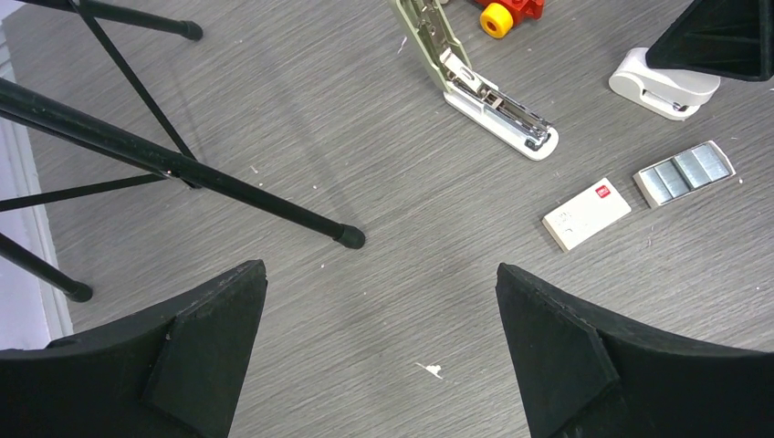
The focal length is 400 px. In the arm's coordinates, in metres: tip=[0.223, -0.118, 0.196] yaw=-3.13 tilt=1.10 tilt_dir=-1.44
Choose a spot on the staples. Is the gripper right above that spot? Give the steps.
Staples: pixel (689, 169)
Spot straight below the gripper: (431, 290)
Offset right in the picture: about 0.193 m
Offset up in the picture: about 0.085 m
Picture right, in the arm's axes = (cos(yaw), sin(yaw)) = (cos(-3.13), sin(-3.13)) = (-1.000, -0.012)
Picture up, in the arm's axes = (-sin(yaw), cos(yaw)) = (0.012, -1.000)
Move = offset right * picture right + offset up * picture up = 0.193 * (-1.000, -0.012) + 0.085 * (0.012, -1.000) = (-0.192, -0.087) m
New position = tip + move = (0.223, -0.118) + (-0.192, -0.087) = (0.031, -0.205) m
Distance to move = sqrt((-0.192)^2 + (-0.087)^2) = 0.211 m
Lined up (within 0.02 m)? 0.211 >= 0.02, so no
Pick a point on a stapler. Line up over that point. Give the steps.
Stapler: pixel (484, 87)
Spot straight below the gripper: (431, 290)
Offset right in the picture: about 0.050 m
Offset up in the picture: about 0.158 m
Picture right, in the arm's axes = (cos(yaw), sin(yaw)) = (cos(-3.13), sin(-3.13)) = (-1.000, -0.012)
Picture up, in the arm's axes = (-sin(yaw), cos(yaw)) = (0.012, -1.000)
Move = offset right * picture right + offset up * picture up = 0.050 * (-1.000, -0.012) + 0.158 * (0.012, -1.000) = (-0.048, -0.159) m
New position = tip + move = (0.223, -0.118) + (-0.048, -0.159) = (0.175, -0.277) m
Distance to move = sqrt((-0.048)^2 + (-0.159)^2) = 0.166 m
Lined up already (within 0.02 m)? 0.166 >= 0.02, so no
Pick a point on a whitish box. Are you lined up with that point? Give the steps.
Whitish box: pixel (586, 213)
Spot straight below the gripper: (431, 290)
Offset right in the picture: about 0.119 m
Offset up in the picture: about 0.055 m
Picture right, in the arm's axes = (cos(yaw), sin(yaw)) = (cos(-3.13), sin(-3.13)) = (-1.000, -0.012)
Picture up, in the arm's axes = (-sin(yaw), cos(yaw)) = (0.012, -1.000)
Move = offset right * picture right + offset up * picture up = 0.119 * (-1.000, -0.012) + 0.055 * (0.012, -1.000) = (-0.118, -0.056) m
New position = tip + move = (0.223, -0.118) + (-0.118, -0.056) = (0.105, -0.174) m
Distance to move = sqrt((-0.118)^2 + (-0.056)^2) = 0.131 m
Lined up (within 0.02 m)? 0.131 >= 0.02, so no
